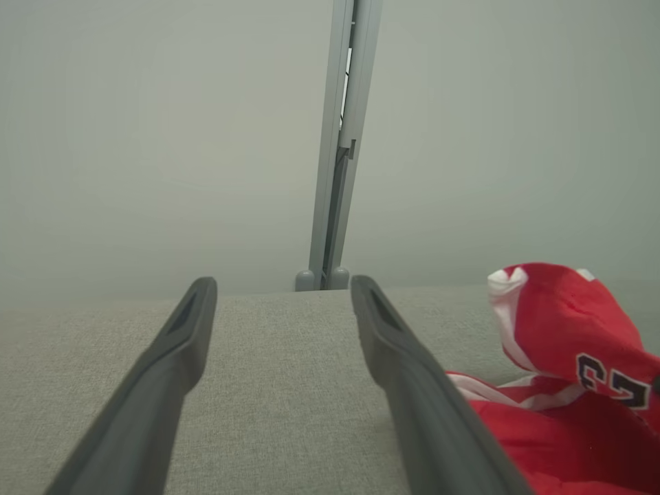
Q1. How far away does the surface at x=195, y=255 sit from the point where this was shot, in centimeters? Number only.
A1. 63.3

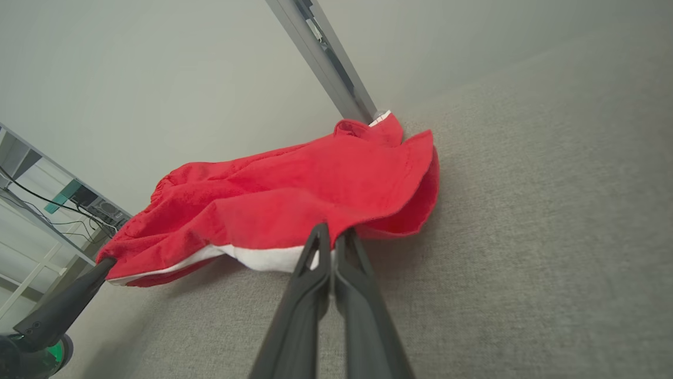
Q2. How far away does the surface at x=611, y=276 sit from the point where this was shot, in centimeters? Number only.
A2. 10.8

